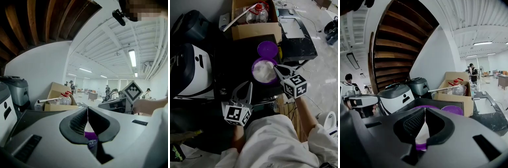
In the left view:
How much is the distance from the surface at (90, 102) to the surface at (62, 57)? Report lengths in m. I get 3.61 metres.
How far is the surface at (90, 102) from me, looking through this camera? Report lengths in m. I'd say 3.83 metres.
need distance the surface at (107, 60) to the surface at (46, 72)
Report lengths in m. Close to 2.82 metres.
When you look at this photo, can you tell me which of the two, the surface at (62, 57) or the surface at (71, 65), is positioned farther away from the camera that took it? Looks like the surface at (71, 65).
